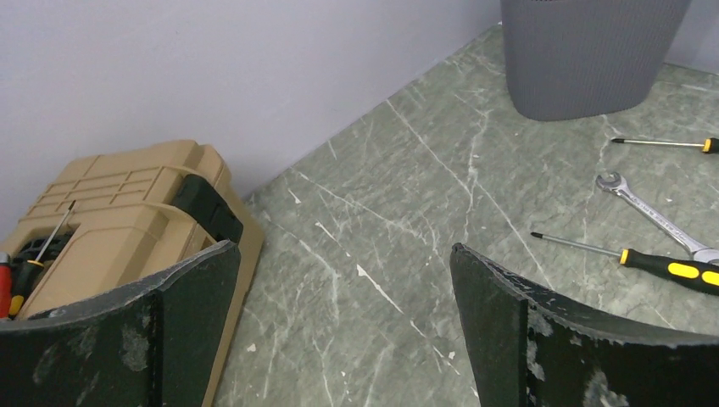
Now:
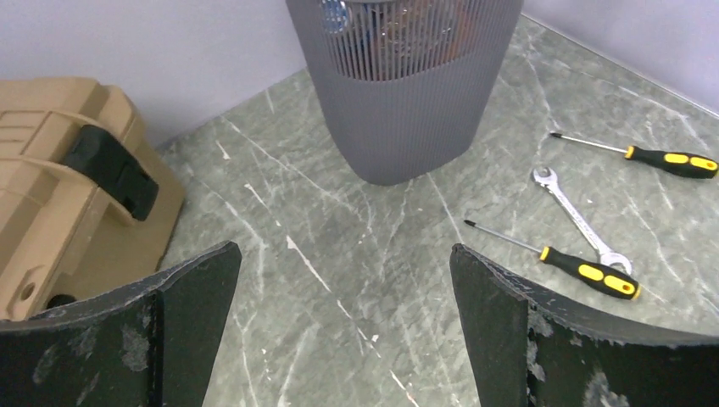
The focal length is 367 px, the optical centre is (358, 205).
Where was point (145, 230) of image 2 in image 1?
hidden
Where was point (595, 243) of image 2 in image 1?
[683, 241]
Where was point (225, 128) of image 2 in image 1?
[295, 177]
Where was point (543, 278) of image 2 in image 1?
[628, 283]
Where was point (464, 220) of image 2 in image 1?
[530, 233]
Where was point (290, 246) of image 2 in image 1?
[360, 273]
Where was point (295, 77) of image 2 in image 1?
[353, 126]
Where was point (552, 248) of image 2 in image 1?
[632, 250]
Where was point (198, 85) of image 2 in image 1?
[271, 143]
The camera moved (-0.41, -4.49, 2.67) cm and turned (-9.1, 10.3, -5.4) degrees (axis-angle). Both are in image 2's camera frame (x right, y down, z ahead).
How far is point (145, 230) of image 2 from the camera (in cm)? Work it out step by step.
Same point in image 1: hidden, so can't triangulate
Estimated depth ≈ 43.9 cm
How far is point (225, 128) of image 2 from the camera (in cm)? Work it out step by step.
Same point in image 1: (295, 177)
Lens distortion: small
Corrected for the turn = (295, 177) rotated by (9.1, -10.3, 5.4) degrees = (227, 105)
Disparity in y = 105 - 128 = -23 px
Pixels from centre = 105 - 205 = -100 px
Depth = (focal length · move down - pixels from centre · move ahead) / disparity = (367 · (-4.49) - (-100) · 2.67) / (-23) = (-1647.83 - (-267)) / (-23) = -1380.83 / (-23) = 60.0 cm
